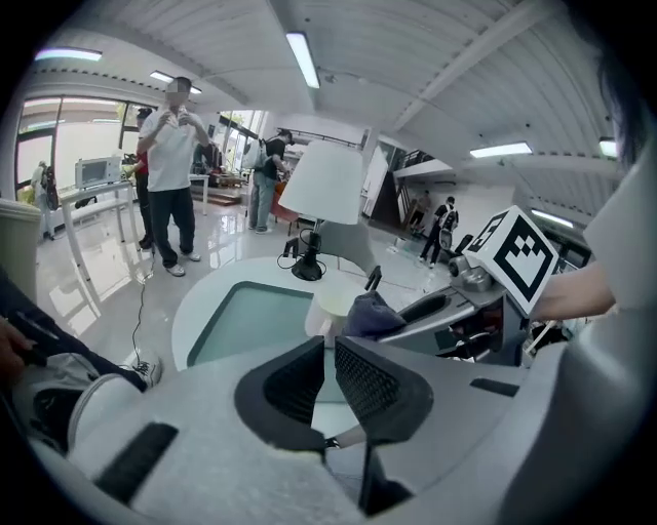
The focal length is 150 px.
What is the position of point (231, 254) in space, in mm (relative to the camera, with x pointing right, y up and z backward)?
(-1131, 78, -1640)

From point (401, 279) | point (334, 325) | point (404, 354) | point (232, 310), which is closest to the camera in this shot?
point (404, 354)

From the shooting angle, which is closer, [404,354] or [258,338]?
[404,354]

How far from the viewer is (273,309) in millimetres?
307

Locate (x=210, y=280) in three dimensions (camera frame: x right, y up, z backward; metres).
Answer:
(-0.274, -0.044, -0.311)

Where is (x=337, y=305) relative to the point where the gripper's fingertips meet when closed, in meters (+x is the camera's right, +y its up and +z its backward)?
(0.006, -0.014, -0.124)

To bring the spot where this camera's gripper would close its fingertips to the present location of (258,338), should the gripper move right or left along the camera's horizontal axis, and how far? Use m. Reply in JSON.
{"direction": "left", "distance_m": 0.127}

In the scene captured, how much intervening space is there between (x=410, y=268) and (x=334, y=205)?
116.58 inches

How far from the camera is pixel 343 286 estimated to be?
45.7 cm

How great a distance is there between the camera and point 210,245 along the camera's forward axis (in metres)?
1.665

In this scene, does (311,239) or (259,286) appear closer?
(259,286)

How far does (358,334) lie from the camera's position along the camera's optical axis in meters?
0.151

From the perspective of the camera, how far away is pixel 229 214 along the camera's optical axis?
2694 mm

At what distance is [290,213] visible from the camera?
2.477 meters

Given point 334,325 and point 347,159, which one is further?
point 347,159

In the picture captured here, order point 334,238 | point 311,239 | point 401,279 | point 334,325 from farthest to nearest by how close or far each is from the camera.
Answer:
point 401,279, point 334,238, point 311,239, point 334,325

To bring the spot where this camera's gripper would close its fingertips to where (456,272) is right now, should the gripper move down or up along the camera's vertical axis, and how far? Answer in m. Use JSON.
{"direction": "up", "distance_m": 0.041}

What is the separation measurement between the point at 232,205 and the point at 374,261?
377.1 cm

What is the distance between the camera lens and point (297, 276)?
1.409 ft

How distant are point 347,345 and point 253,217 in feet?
8.699

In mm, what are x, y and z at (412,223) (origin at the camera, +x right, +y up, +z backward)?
(3152, 1455, -5345)

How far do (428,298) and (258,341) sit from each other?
26.4cm

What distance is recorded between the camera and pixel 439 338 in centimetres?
11.1

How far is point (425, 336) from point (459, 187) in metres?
5.780

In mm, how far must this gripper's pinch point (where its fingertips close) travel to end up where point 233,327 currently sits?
225

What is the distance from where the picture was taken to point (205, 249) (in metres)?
1.563

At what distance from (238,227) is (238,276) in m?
2.424
